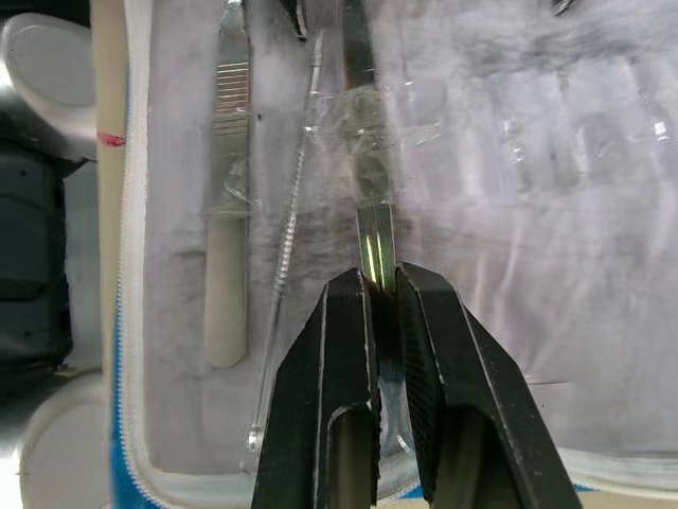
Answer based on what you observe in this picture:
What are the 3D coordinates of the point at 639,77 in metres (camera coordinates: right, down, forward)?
(0.081, -0.046, 0.113)

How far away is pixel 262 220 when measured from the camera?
11.4 centimetres

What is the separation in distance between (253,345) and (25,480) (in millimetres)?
220

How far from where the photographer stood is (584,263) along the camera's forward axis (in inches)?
4.15

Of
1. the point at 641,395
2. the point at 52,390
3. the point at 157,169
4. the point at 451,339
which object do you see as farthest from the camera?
the point at 52,390

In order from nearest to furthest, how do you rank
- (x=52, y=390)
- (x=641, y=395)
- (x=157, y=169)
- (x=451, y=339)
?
(x=451, y=339), (x=641, y=395), (x=157, y=169), (x=52, y=390)

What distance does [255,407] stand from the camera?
4.18 inches

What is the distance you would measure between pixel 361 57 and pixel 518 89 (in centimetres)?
4.5

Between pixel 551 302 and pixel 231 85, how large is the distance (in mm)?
107

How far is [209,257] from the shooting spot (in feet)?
0.374

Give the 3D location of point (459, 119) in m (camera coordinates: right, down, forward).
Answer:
(0.033, -0.036, 0.115)

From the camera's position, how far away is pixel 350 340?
0.225 feet

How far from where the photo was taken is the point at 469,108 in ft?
0.379

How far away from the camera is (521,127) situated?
0.113 m

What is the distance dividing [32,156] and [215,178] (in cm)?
22.7

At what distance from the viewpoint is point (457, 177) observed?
11.2 centimetres

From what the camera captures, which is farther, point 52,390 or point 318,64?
point 52,390

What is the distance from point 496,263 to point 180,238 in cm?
8.5

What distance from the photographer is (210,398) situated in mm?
107

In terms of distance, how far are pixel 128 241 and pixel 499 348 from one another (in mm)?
96

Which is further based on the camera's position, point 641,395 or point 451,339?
point 641,395

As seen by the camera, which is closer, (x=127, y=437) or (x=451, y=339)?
(x=451, y=339)

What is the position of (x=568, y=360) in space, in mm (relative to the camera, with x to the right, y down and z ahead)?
(56, 27, 102)
